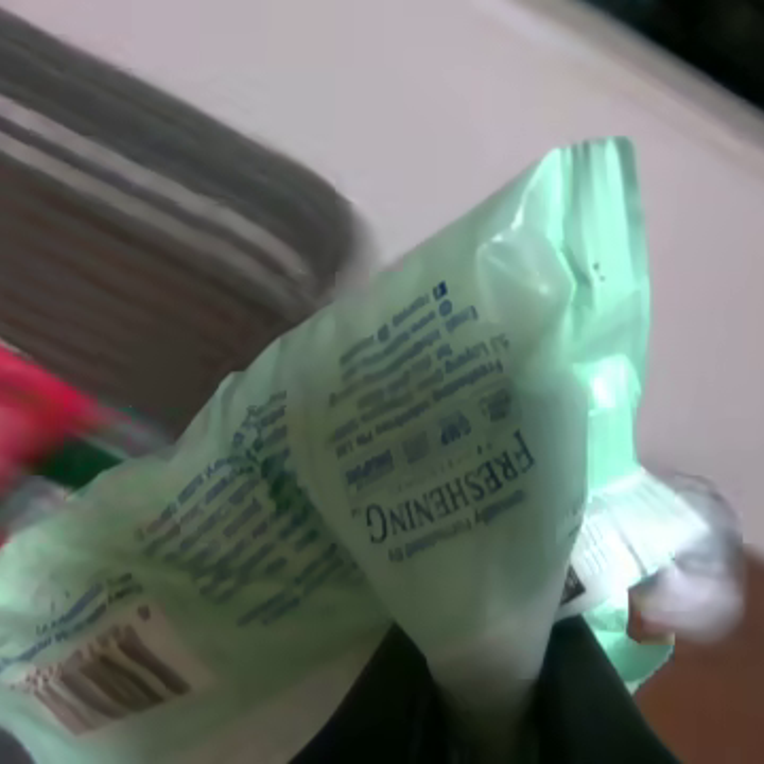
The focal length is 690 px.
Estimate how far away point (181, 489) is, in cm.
11.0
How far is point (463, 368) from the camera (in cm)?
8.5
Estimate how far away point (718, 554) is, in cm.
65.1
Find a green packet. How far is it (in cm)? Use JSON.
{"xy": [370, 487], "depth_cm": 8.7}
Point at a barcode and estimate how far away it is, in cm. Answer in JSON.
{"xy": [111, 682], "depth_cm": 11.6}
